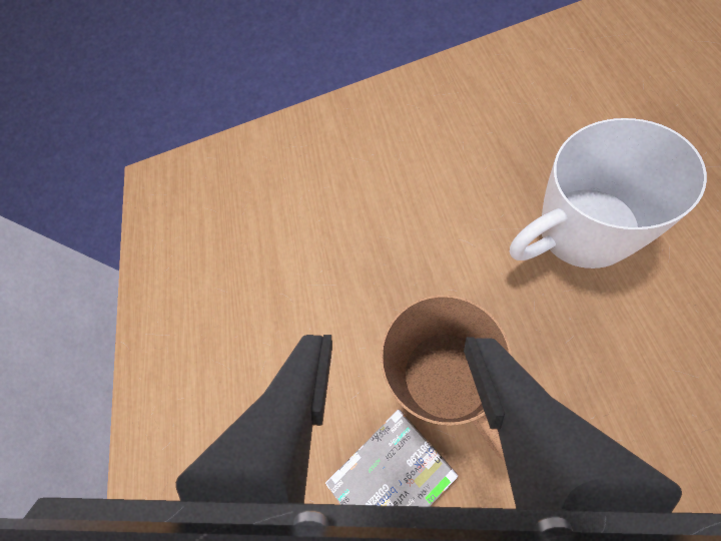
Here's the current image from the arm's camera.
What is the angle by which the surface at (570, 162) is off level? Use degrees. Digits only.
86
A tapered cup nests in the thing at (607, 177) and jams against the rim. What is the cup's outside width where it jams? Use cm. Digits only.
8.1
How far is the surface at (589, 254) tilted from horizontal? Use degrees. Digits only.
84
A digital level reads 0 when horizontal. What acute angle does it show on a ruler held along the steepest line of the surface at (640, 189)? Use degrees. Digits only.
83
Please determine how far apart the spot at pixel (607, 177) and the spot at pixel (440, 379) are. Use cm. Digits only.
20.8
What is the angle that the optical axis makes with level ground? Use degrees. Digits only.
64
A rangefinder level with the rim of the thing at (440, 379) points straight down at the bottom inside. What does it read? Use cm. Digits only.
8.6
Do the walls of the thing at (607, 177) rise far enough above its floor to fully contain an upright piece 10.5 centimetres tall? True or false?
false
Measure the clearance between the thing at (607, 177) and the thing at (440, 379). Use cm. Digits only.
6.1
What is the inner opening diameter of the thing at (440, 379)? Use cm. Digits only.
6.8
